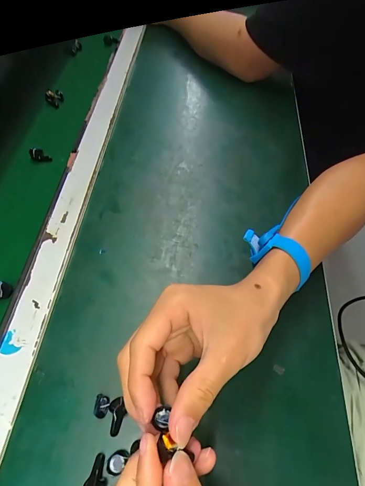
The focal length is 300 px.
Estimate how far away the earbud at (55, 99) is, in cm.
50.3
